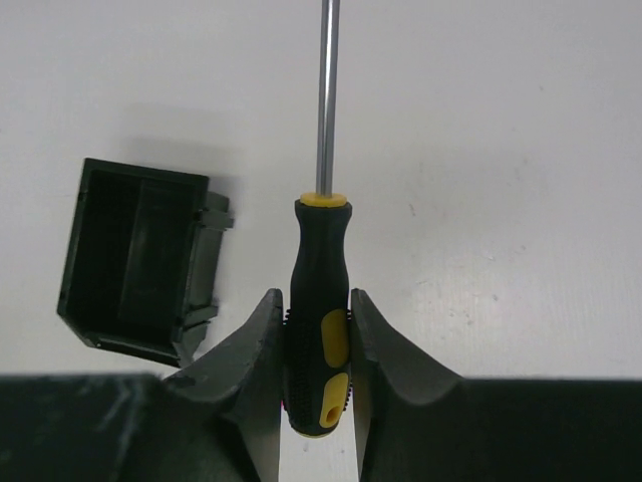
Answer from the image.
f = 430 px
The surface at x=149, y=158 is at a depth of 0.457 metres.
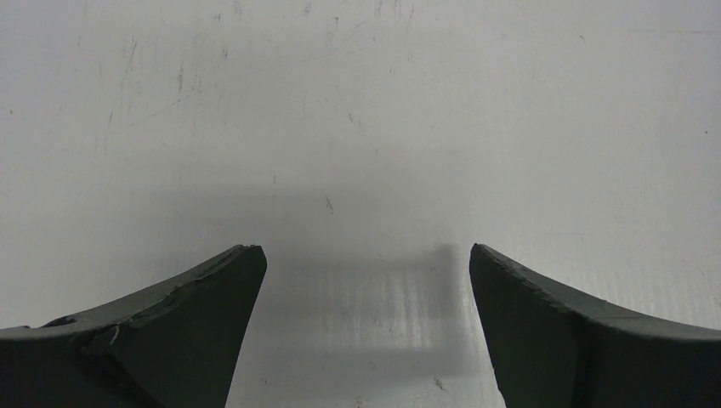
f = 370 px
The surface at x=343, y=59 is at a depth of 0.196 metres.
